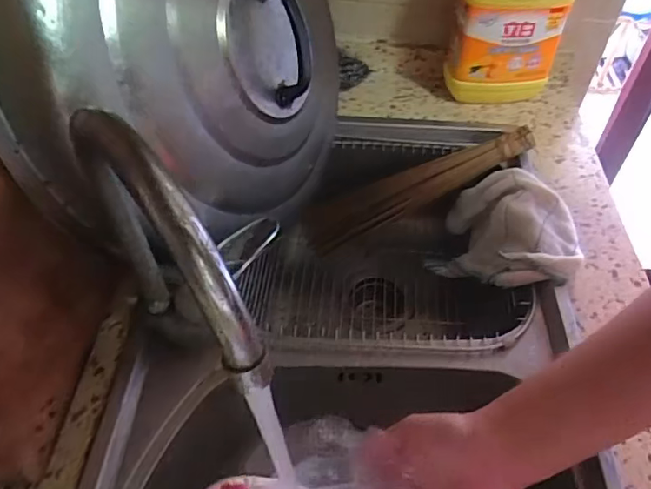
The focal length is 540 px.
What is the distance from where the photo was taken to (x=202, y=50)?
0.438 m

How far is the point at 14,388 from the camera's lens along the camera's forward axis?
0.409 meters

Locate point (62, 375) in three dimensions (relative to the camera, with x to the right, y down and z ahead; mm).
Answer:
(-209, 105, 469)

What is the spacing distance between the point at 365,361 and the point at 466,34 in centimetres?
43.5

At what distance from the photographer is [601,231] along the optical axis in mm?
602

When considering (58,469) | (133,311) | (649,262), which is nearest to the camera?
(58,469)

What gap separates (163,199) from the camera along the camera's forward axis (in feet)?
0.819

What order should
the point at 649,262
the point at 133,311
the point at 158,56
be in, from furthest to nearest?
the point at 649,262 → the point at 133,311 → the point at 158,56

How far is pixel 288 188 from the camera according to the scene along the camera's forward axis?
1.843ft

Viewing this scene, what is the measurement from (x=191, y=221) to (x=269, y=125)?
26.8cm

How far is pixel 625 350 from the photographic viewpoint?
375 mm

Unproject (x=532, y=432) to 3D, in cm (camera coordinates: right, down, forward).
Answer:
(15.5, 14.1, 38.8)

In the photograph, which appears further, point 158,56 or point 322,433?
point 322,433

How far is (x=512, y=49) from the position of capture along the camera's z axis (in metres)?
0.683

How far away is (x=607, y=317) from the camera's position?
1.738 ft

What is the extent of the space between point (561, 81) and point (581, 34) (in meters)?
0.072

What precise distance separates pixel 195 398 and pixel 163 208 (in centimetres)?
29.8

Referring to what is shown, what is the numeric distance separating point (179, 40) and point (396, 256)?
43.4 centimetres

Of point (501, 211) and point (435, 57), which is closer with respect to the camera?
point (501, 211)

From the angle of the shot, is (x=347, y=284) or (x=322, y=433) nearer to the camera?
(x=322, y=433)

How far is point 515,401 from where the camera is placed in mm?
395

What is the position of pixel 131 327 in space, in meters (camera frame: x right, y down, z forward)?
(-0.179, 0.078, 0.537)

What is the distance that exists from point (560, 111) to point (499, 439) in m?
0.541
